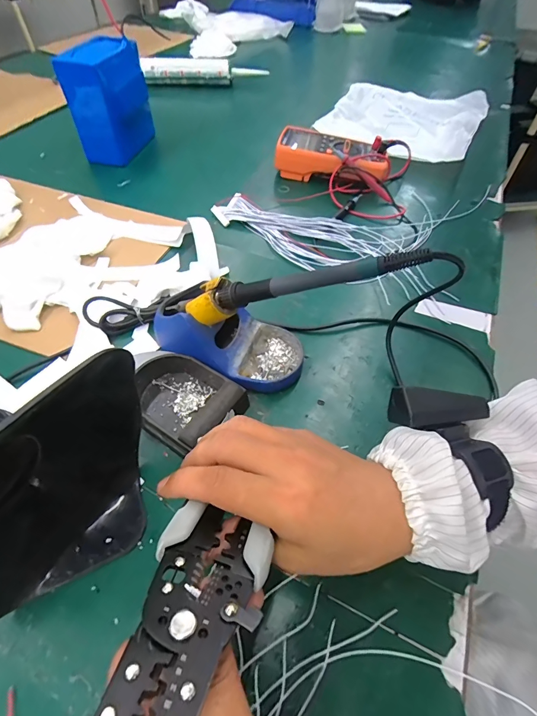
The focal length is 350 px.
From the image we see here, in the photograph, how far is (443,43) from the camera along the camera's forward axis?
1038 millimetres

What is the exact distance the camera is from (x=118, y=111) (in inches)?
21.97

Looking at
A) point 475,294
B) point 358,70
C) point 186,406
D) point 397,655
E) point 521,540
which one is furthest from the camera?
point 358,70

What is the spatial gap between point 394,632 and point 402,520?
0.303ft

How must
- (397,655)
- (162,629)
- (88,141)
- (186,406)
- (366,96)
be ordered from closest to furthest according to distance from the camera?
(162,629), (397,655), (186,406), (88,141), (366,96)

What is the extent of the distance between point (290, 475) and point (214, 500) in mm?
45

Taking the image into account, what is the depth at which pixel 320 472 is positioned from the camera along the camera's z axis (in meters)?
0.207

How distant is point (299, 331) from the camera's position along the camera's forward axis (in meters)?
0.403

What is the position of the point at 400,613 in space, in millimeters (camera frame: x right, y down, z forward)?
(92, 179, 247)

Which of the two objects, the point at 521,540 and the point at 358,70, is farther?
the point at 358,70

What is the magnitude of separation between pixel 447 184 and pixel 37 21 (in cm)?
221.9

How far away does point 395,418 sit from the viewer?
0.929 ft

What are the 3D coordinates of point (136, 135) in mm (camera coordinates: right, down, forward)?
(-230, -386, 612)

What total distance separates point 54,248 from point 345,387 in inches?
15.69

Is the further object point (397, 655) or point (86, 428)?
point (86, 428)

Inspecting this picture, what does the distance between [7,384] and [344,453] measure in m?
0.331

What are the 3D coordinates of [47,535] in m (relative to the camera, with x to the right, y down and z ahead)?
(-0.164, 0.131, 0.261)

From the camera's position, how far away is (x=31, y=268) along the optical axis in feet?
1.398

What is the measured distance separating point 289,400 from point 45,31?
2.413 meters

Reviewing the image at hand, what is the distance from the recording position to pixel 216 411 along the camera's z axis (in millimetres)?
303

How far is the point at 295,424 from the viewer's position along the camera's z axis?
33.4 cm

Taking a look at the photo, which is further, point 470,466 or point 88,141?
point 88,141

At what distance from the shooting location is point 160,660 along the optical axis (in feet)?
0.452
